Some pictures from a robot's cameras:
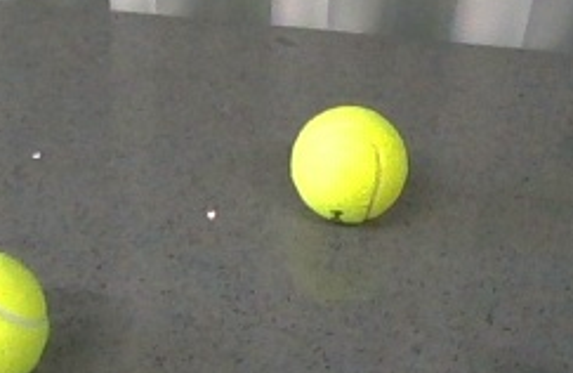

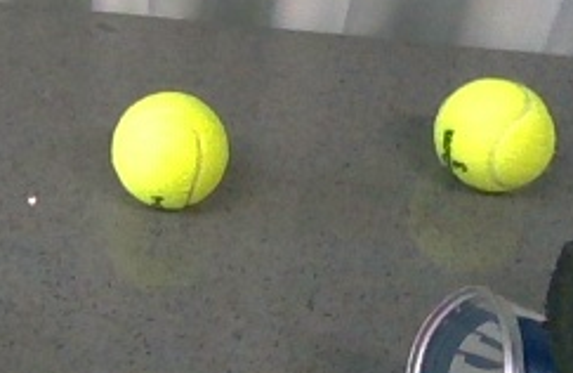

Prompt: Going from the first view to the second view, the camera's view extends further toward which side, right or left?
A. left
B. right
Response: B

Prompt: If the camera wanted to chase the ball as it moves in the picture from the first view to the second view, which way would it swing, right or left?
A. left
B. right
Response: A

